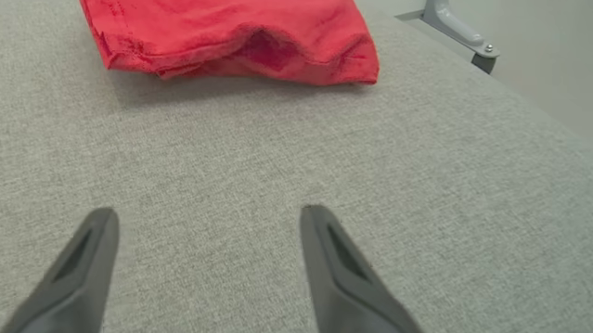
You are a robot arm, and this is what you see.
Query: folded red garment visible? (yes/no)
Result: Yes
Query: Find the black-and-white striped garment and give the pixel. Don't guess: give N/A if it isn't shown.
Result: N/A
